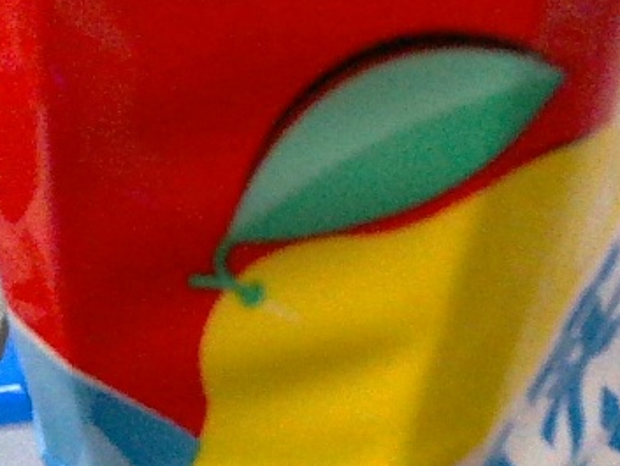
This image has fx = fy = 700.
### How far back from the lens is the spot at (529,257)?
About 6.0 centimeters.

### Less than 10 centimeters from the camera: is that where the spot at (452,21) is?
Yes.

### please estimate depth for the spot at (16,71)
About 4.8 centimeters.

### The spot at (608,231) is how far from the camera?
About 6.6 centimeters.

